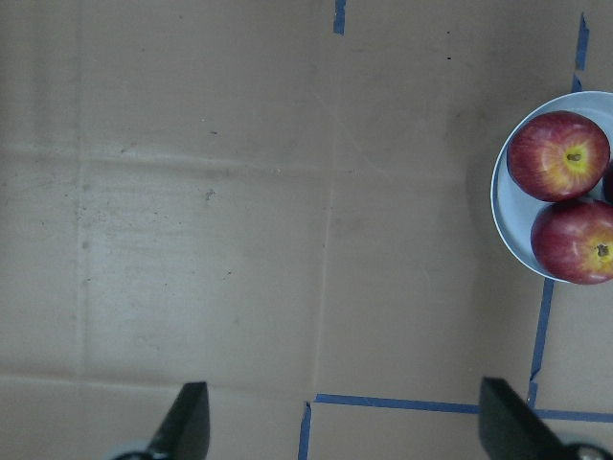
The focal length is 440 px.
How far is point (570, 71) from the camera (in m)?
0.42
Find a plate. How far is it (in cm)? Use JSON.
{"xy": [515, 210], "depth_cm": 43.5}
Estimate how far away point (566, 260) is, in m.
0.39
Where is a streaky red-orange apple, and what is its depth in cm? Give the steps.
Location: (558, 153)
Endpoints: (526, 123), (591, 188)
Span in the image = sqrt((591 - 526)^2 + (188 - 123)^2) = 92 px
Physical span ≈ 7.6 cm
Distance = focal length * physical span / span in the image = 440 * 7.6 / 92 = 36.3 cm
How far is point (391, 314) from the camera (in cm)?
45.7
